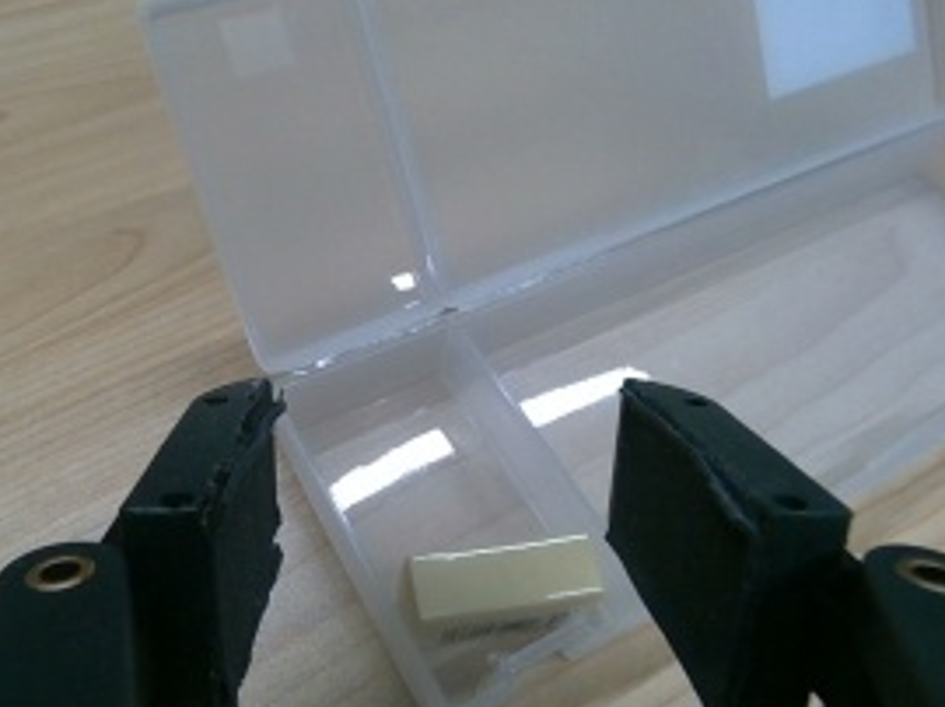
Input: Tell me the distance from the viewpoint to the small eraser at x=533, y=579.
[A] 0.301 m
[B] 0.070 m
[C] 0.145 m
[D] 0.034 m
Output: [C]
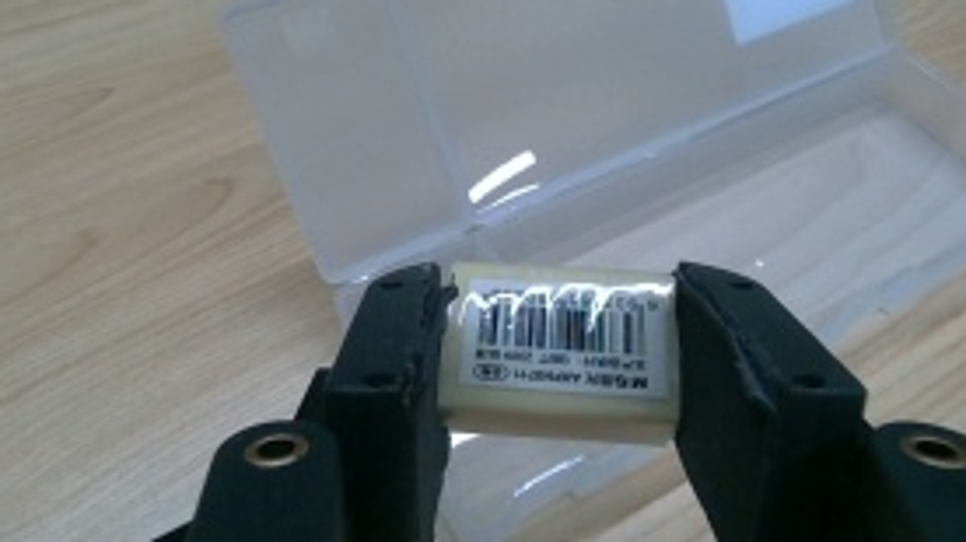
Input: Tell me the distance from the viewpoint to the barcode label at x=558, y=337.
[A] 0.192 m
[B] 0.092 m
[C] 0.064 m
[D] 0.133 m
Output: [B]
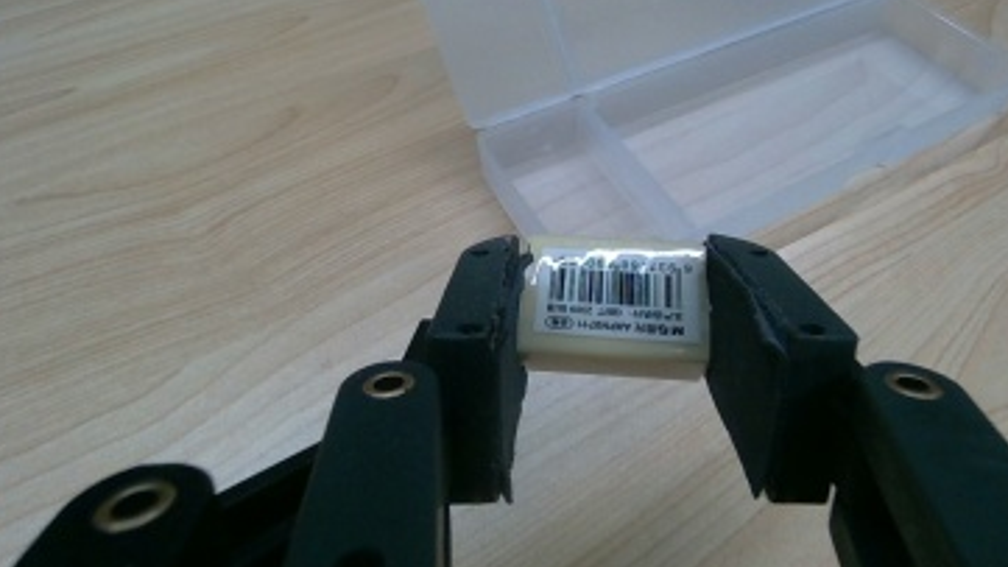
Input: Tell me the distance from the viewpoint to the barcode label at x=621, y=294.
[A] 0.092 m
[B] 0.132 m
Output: [A]
